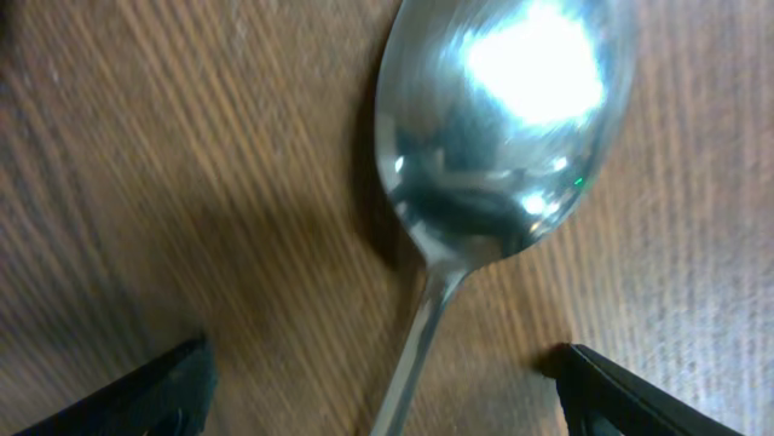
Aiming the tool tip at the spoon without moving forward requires 2.2 centimetres right and 6.5 centimetres up.
